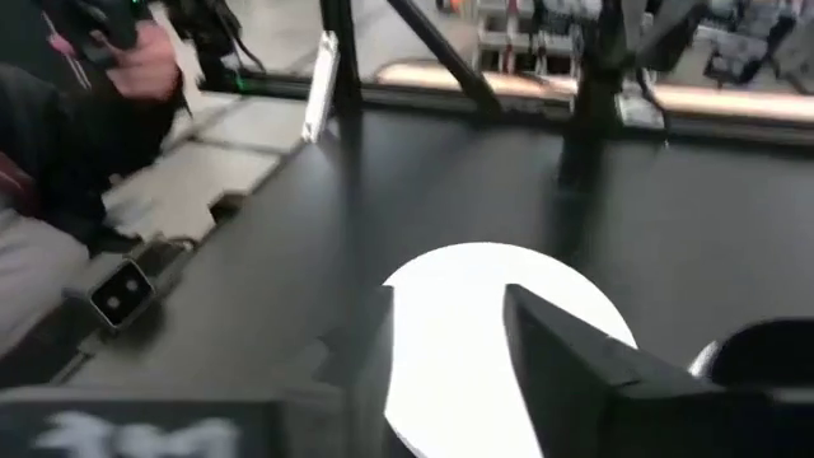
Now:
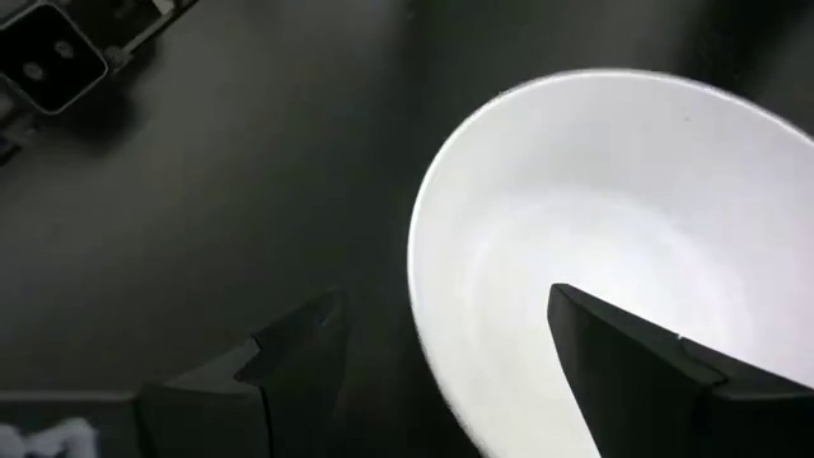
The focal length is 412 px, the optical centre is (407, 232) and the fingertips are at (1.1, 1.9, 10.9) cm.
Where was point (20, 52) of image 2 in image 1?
[109, 291]
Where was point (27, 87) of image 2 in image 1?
[106, 312]
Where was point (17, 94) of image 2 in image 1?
[98, 318]
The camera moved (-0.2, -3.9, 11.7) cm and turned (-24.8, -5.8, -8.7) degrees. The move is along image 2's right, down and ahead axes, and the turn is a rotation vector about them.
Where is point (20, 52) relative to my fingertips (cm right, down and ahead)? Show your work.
Same point in image 1: (109, 291)
Lens distortion: small
With the camera's turn undone = (109, 291) rotated by (24.8, 5.8, 8.7) degrees = (163, 68)
Disparity in x = 163 − 20 = 143 px
Pixels from centre = 163 − 407 = -244 px
Depth = (focal length × move right − pixels from centre × move ahead) ÷ disparity = (412 × (-0.2) − (-244) × 11.7) ÷ 143 = (-82.4 − (-2854.8)) ÷ 143 = 2772.4 ÷ 143 = 19.4 cm
Right of the camera ≈ -18.4 cm
Down from the camera ≈ -8.5 cm
From the fingertips = (right, down, depth) − fingertips = (-18.4, -8.5, 19.4) − (1.1, 1.9, 10.9) = (-19.5, -10.4, 8.5) cm
Between the fingers? no
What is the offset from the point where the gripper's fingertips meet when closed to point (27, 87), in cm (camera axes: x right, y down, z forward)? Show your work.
Same point in image 1: (106, 312)
Lens distortion: small
With the camera's turn undone = (106, 312) rotated by (24.8, 5.8, 8.7) degrees = (163, 89)
Disparity in x = 163 − 27 = 136 px
Pixels from centre = 163 − 407 = -244 px
Depth = (focal length × move right − pixels from centre × move ahead) ÷ disparity = (412 × (-0.2) − (-244) × 11.7) ÷ 136 = (-82.4 − (-2854.8)) ÷ 136 = 2772.4 ÷ 136 = 20.4 cm
Right of the camera ≈ -19.0 cm
Down from the camera ≈ -7.3 cm
From the fingertips = (right, down, depth) − fingertips = (-19.0, -7.3, 20.4) − (1.1, 1.9, 10.9) = (-20.1, -9.2, 9.5) cm
Between the fingers? no
